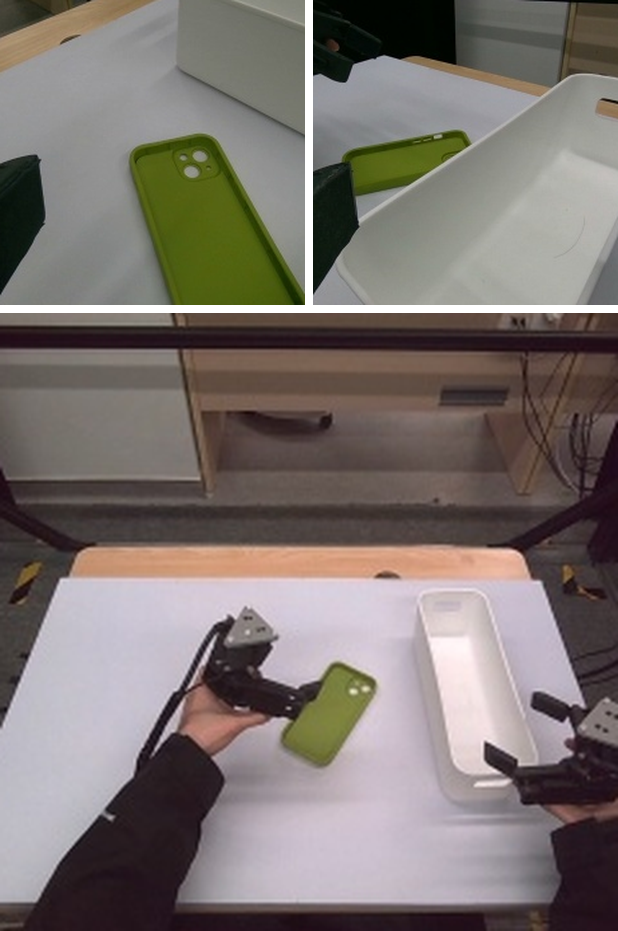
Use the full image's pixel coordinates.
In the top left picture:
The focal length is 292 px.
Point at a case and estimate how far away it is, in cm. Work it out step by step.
Location: (209, 213)
Opposite edges: (154, 248), (259, 215)
Apparent size = √((259 - 154)² + (248 - 215)²) = 110 px
Physical size ≈ 7.7 cm
Distance = focal length · physical size / apparent size = 292 · 7.7 / 110 = 20.4 cm
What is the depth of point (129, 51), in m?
0.34
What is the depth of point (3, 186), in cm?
6.8
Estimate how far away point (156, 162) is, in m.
0.24
